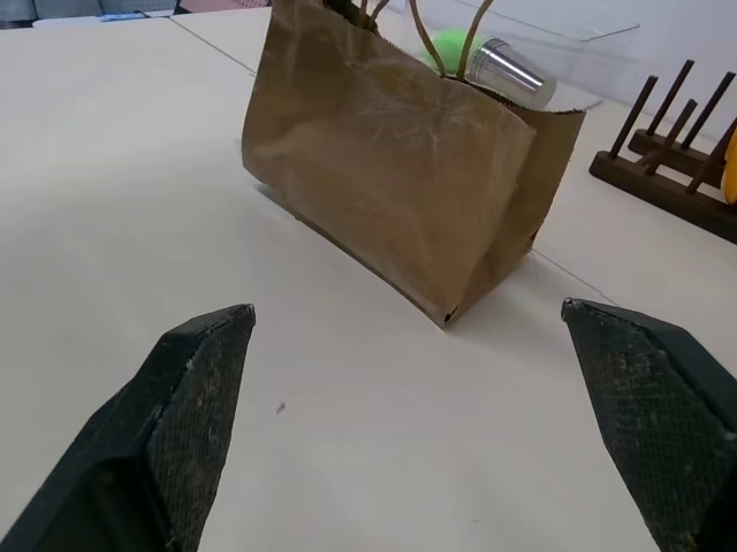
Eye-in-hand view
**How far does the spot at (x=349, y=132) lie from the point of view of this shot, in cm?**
Approximately 26.3 cm.

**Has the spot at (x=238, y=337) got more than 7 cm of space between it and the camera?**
yes

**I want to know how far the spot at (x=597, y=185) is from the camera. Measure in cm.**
That's 42.7 cm.

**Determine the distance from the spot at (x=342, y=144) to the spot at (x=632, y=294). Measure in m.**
Looks like 0.224 m.

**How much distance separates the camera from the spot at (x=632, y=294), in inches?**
Close to 12.3 in.

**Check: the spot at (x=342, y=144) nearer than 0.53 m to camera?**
yes

